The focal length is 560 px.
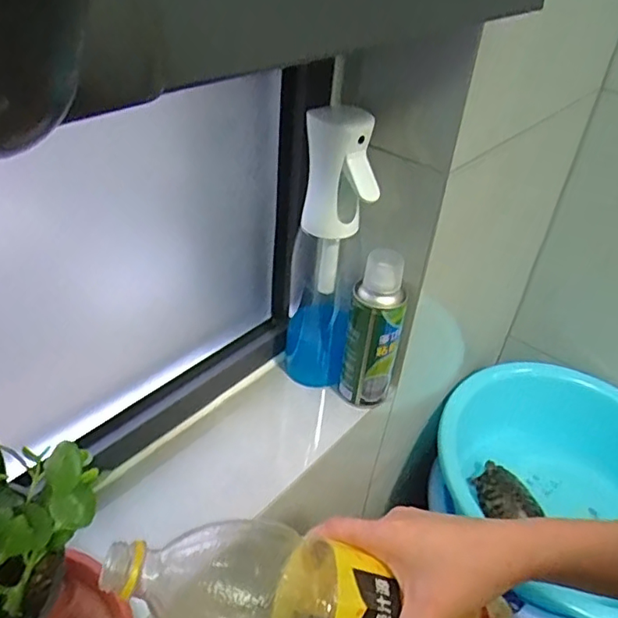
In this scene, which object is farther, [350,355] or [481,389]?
[481,389]

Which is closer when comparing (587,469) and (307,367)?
(307,367)

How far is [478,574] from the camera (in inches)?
13.21

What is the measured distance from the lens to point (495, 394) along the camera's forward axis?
815 millimetres

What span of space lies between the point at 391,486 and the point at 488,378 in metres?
0.209

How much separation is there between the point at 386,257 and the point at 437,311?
42.1 centimetres

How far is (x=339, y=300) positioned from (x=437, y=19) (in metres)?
0.255

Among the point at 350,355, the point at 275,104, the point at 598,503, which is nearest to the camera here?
the point at 275,104

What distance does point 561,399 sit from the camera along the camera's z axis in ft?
2.689

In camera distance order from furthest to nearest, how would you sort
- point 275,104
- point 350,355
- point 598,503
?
point 598,503
point 350,355
point 275,104

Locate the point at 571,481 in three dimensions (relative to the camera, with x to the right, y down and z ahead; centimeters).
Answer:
(38.6, 25.3, 82.4)

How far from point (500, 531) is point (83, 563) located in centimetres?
29.6

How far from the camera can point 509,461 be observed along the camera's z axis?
0.835 meters

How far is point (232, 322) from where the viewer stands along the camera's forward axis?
2.124ft

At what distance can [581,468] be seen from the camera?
82.2cm

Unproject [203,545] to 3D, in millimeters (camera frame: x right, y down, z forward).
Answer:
(-62, 138, 328)

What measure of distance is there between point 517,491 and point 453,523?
0.464 meters

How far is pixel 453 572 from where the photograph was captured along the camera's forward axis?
1.112 ft

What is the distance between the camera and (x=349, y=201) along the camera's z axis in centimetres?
47.1

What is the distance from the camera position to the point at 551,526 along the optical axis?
35.2cm

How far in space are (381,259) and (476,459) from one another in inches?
18.86

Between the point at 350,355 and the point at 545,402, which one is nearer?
the point at 350,355

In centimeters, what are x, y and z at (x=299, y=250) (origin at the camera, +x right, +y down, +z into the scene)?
(-0.9, -5.4, 52.2)
